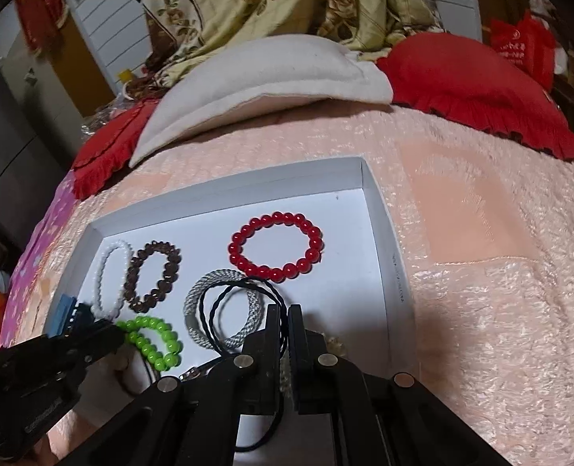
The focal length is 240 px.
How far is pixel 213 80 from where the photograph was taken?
0.296 metres

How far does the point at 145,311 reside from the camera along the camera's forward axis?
0.169m

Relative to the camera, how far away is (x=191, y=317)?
15.3cm

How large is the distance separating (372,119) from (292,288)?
0.722 feet

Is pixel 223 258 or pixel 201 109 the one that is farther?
pixel 201 109

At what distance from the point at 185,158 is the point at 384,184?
27.6cm

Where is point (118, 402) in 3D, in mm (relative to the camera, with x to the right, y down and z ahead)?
(-131, 129, 122)

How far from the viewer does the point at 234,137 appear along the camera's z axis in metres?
0.321

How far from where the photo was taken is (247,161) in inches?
10.54

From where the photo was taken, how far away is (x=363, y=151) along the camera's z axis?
0.744 ft

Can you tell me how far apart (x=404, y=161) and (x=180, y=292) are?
0.737 ft

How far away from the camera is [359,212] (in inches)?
7.09

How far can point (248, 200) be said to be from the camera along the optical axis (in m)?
0.210

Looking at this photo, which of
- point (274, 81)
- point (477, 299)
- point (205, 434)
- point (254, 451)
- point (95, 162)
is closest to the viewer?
point (205, 434)

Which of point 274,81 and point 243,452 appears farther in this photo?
point 274,81

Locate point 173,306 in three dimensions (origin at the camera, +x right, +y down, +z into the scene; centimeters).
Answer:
(-8.8, 5.6, 16.8)

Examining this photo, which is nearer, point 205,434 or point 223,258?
point 205,434

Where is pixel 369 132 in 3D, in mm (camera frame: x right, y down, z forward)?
(91, -112, 244)

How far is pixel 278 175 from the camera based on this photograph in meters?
0.193

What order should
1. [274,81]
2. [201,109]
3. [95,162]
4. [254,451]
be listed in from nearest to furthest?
[254,451], [274,81], [201,109], [95,162]

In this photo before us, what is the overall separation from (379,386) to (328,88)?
0.953 ft

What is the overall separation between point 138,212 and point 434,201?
0.284 m

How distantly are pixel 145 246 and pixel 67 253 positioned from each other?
0.254 meters
